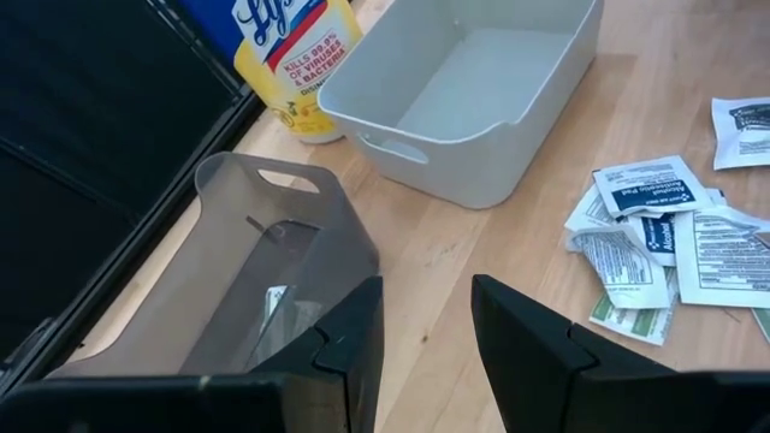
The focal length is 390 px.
(1) Work out how far left or right the white packet at pixel [739, 114] is from the claw.
Solution: 19.8 cm to the right, roughly.
(2) In the direction the fingers point, how far is the white packet at pixel [739, 114] ahead of the jaws?
Solution: Estimated 14.2 cm.
